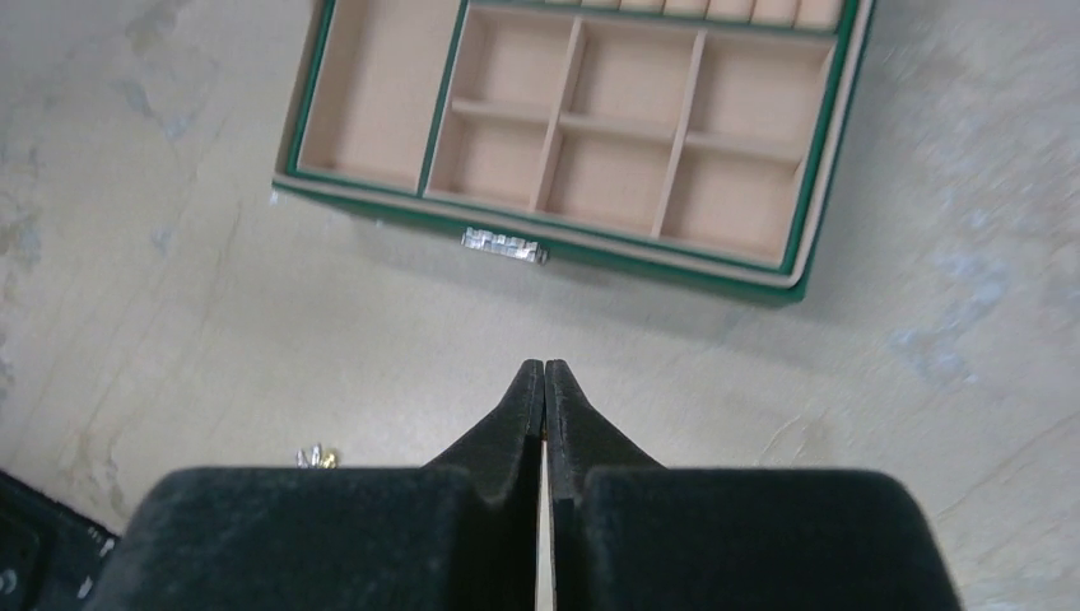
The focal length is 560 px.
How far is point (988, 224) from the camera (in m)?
0.229
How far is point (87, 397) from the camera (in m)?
0.344
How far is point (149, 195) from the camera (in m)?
0.338
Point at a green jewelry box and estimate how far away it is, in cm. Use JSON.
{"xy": [605, 130], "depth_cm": 21.9}
